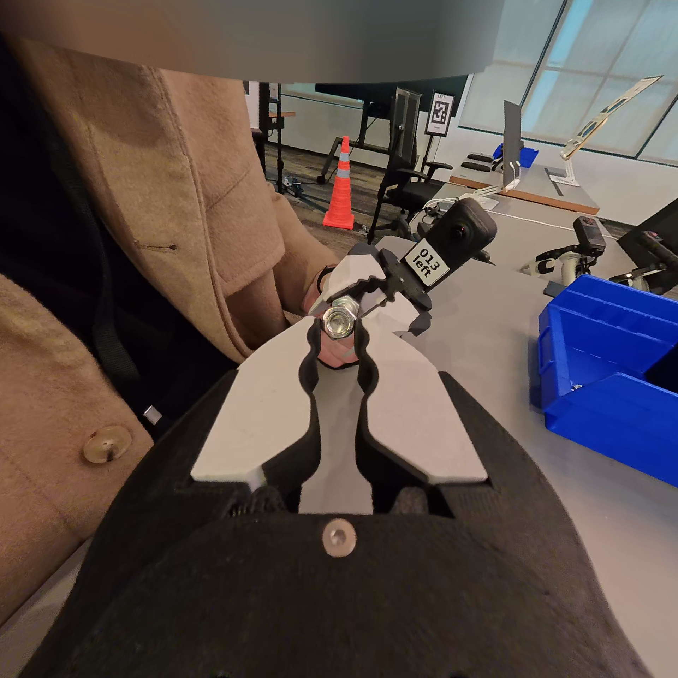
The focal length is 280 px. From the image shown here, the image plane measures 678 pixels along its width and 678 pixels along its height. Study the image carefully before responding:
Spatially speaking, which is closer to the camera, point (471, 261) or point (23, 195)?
point (23, 195)

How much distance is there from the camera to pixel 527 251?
956 mm

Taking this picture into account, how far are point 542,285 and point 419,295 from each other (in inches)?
18.21

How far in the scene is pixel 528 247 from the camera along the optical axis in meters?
0.992

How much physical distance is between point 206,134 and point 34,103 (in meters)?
0.097

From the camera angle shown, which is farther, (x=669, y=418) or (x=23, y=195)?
(x=669, y=418)

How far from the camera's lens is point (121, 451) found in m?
0.184

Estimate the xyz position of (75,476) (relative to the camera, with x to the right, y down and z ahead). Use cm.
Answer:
(-15.1, 7.9, 16.3)

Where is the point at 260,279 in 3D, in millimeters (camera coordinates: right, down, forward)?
(-78, -59, 282)

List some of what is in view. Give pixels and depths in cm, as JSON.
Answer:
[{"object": "tan coat", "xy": [165, 183], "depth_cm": 17.1}, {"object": "steel nut", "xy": [337, 321], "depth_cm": 14.1}, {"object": "orange cone", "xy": [341, 183], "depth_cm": 254.1}]

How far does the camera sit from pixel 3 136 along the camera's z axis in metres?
0.135

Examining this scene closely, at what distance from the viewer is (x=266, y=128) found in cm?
75.3

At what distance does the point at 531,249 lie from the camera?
0.987m

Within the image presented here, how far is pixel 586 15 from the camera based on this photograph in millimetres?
3150

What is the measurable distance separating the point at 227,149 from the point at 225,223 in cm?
6.0

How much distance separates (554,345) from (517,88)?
16.706ft

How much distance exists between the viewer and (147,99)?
0.489 ft

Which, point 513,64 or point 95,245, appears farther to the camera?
point 513,64
